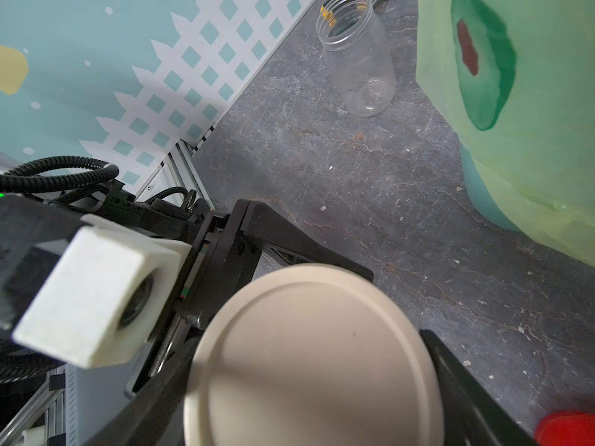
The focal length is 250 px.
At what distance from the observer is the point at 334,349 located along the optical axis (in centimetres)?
7.8

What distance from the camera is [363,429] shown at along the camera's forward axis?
0.072 metres

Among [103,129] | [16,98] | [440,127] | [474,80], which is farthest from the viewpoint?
[103,129]

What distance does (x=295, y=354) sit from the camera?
0.079m

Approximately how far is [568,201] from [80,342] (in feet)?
0.643

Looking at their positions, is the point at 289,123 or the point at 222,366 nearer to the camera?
the point at 222,366

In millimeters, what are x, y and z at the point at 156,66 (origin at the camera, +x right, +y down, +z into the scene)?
(-285, -296, 506)

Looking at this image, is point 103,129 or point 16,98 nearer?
point 16,98

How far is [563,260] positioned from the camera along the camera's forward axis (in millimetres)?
216

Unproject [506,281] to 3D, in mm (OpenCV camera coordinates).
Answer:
(200, 52, 233)

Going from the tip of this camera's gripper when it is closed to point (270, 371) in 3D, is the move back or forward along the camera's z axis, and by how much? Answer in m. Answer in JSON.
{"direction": "back", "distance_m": 0.018}

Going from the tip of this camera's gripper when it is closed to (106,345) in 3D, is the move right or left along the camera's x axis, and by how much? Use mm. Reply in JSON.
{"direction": "left", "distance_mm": 56}

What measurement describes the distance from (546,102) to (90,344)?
0.508ft

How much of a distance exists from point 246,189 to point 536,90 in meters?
0.408

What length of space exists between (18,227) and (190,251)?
0.277ft

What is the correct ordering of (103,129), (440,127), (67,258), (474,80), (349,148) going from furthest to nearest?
(103,129), (349,148), (440,127), (474,80), (67,258)

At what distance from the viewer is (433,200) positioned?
286mm

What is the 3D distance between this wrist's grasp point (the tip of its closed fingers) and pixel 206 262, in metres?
0.077

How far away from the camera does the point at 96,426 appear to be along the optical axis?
18.68 inches

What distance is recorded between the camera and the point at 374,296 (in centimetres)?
7.8

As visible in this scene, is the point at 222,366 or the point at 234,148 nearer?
the point at 222,366

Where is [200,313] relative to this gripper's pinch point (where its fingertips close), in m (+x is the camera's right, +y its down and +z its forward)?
(-0.053, -0.005, 0.034)

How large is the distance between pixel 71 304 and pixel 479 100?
0.158 m

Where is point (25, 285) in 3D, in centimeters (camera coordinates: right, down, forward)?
(-6.8, 1.5, 6.5)

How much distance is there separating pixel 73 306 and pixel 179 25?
0.591 meters

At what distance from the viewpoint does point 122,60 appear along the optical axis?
475 mm

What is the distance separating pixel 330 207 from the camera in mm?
353
